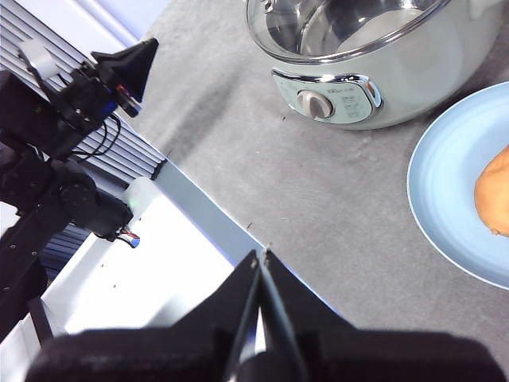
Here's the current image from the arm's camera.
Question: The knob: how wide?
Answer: roughly 3.4 cm

